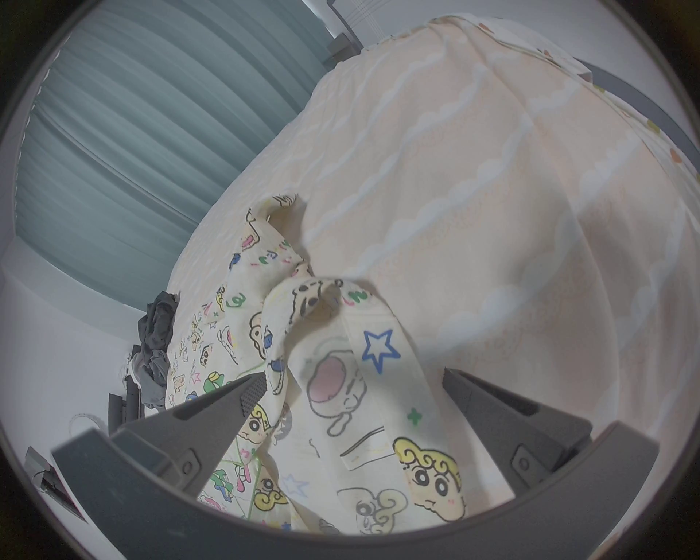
Guess how far the point at x=295, y=333 is from the lens. I need it in centimetres. A rough figure will do. 12 cm.
Judging from the image, how far is the point at x=330, y=154 from the point at x=246, y=190? I need it in centimetres. A rough figure will do. 45 cm.
Can you measure the point at x=308, y=159 to the point at x=320, y=156? I need it in centimetres. A rough figure will do. 4 cm.
Of the point at x=246, y=190 and the point at x=330, y=154, which one is farther from the camera? The point at x=246, y=190.
Out of the point at x=320, y=156 and the point at x=374, y=207, which is closer in? The point at x=374, y=207.
What's the distance from my viewpoint to the point at x=284, y=217? I need it in centimetres. A rough figure will do. 24 cm.
